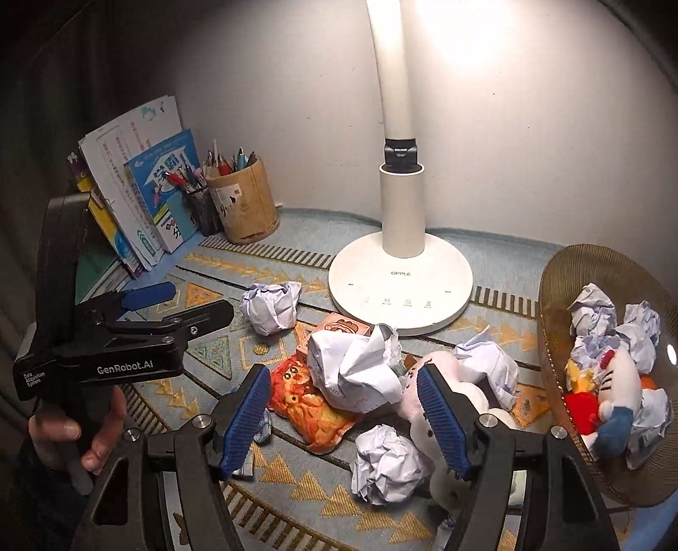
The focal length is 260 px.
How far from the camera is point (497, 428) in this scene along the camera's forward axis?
0.069 meters

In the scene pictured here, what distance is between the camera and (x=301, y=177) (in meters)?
0.373

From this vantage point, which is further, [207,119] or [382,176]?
[207,119]

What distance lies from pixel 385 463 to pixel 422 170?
0.803ft

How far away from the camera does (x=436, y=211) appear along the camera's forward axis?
0.315 metres

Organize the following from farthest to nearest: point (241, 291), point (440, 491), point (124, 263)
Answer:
point (124, 263) > point (241, 291) > point (440, 491)

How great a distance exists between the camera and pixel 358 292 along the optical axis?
0.264 metres

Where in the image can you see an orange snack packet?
(312, 409)

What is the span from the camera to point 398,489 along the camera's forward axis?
0.390ft

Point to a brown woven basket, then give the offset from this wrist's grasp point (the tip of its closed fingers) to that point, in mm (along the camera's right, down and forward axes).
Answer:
(564,305), offset (225, -31, 66)

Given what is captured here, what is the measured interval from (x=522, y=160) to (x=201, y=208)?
51.3 cm

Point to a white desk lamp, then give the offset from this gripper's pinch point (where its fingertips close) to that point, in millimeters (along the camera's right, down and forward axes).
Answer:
[401,280], offset (60, -57, 139)

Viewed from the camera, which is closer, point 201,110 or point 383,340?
point 383,340

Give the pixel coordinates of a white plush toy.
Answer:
(474, 393)

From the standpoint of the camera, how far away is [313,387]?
0.195 meters

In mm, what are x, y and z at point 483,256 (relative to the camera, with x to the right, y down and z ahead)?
(181, -57, 297)

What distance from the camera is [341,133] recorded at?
293 mm

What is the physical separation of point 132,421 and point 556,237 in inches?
21.93

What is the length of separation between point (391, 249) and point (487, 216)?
0.451ft

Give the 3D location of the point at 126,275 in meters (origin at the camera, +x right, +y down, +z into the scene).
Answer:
(-0.436, -0.050, 0.395)

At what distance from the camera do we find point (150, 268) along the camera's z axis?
412 mm
